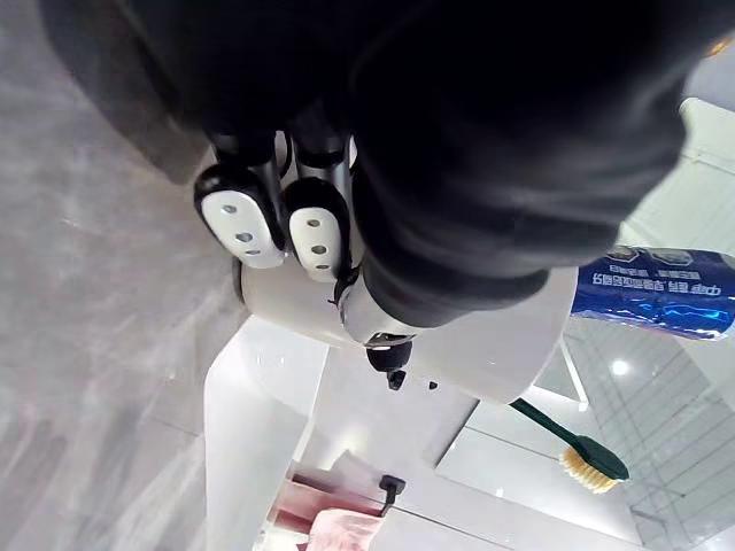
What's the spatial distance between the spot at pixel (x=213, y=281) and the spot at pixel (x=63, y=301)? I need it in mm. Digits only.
54
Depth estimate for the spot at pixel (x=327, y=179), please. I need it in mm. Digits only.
97
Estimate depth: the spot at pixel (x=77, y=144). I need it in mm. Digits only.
69
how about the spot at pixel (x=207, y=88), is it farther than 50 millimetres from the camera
Yes
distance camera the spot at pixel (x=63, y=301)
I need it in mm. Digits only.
77
